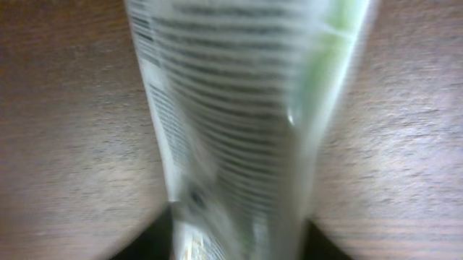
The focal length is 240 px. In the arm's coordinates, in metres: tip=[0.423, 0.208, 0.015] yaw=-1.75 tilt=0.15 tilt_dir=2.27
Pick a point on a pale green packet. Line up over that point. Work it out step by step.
Pale green packet: pixel (244, 61)
Going straight down, the gripper lands at: (231, 195)
Gap right in the picture ~ 0.004 m
Gap up in the picture ~ 0.059 m
Picture right, in the arm's axes = (cos(yaw), sin(yaw)) = (cos(-1.75), sin(-1.75)) = (-0.178, -0.984)
Picture up, in the arm's axes = (-sin(yaw), cos(yaw)) = (0.984, -0.178)
Move = gap right * picture right + gap up * picture up = 0.004 * (-0.178, -0.984) + 0.059 * (0.984, -0.178) = (0.057, -0.014) m
Target = tip + move = (0.423, 0.208) + (0.057, -0.014) = (0.480, 0.194) m
Distance to move = sqrt(0.057**2 + (-0.014)**2) = 0.059 m
Already lined up (within 0.02 m)? 0.059 >= 0.02, so no
